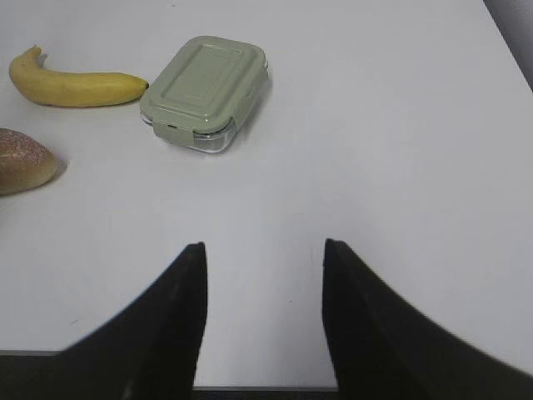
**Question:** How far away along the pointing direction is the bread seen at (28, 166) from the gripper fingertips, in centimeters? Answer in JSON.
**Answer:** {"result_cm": 27.8}

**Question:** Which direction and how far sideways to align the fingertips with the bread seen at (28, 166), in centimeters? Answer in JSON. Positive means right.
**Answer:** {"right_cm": -22.4}

